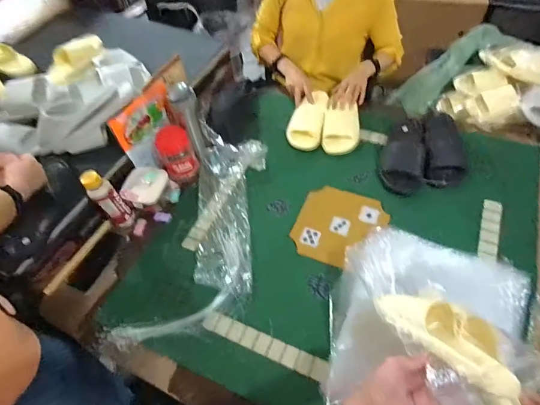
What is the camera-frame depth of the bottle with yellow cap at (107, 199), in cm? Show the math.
Edge pixels: (83, 172), (132, 225)
Physical size across the line of sight ≈ 18.5 cm
Size in the image = √((132 − 83)² + (225 − 172)²) = 72 px
Focal length ≈ 340 px
Depth = focal length × physical size ÷ size in the image = 340 × 18.5 ÷ 72 = 87.4 cm
